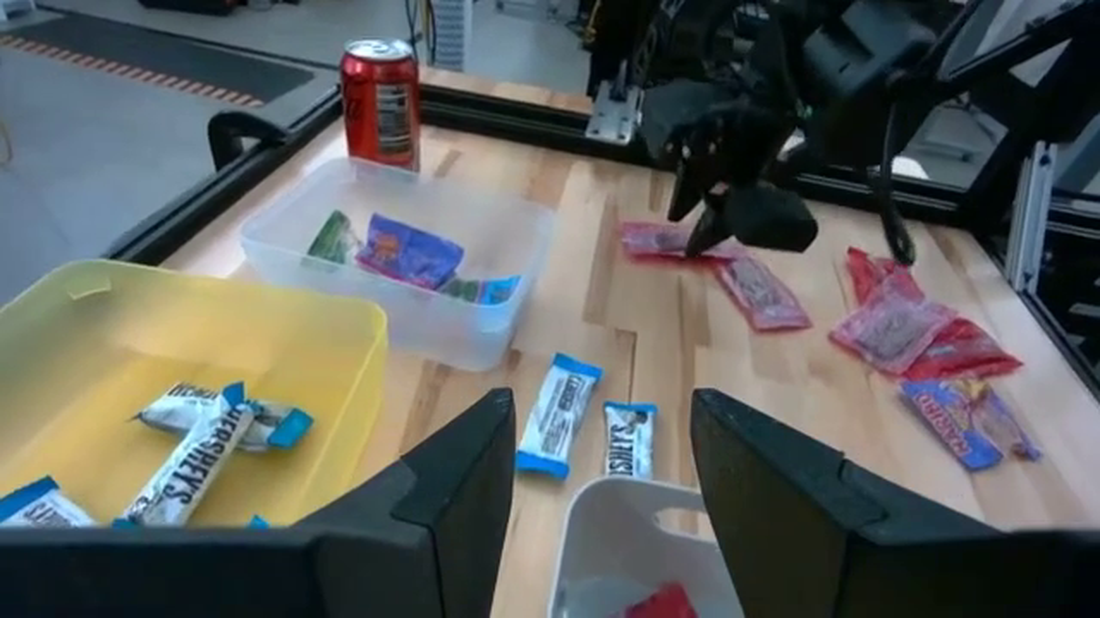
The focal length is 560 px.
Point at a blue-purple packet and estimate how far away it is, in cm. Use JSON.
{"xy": [959, 405], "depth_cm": 38.7}
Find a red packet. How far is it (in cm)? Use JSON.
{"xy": [765, 301], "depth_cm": 46.7}
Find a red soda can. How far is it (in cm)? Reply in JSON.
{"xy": [380, 79], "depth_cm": 45.7}
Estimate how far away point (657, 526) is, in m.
0.245
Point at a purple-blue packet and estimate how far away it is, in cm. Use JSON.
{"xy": [406, 254], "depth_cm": 41.4}
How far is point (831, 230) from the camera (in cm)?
57.6
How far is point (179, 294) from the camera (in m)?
0.320
